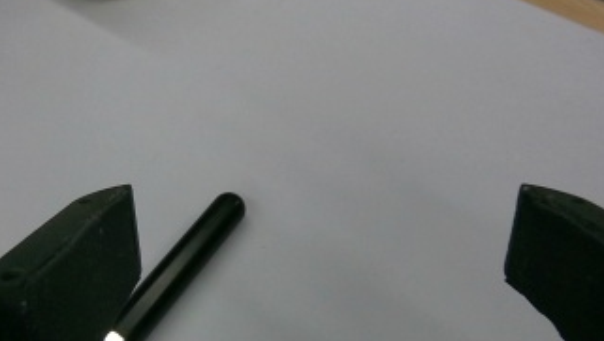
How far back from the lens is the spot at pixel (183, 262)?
17.3cm
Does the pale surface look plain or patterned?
Plain, with no pattern
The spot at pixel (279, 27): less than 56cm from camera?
yes
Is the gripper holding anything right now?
No, nothing
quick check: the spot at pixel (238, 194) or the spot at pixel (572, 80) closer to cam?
the spot at pixel (238, 194)
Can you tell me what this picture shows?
A robot gripper's two dark fingers are open above a pale, plain surface with a black rod-shaped object with a rounded end lying near the left finger.
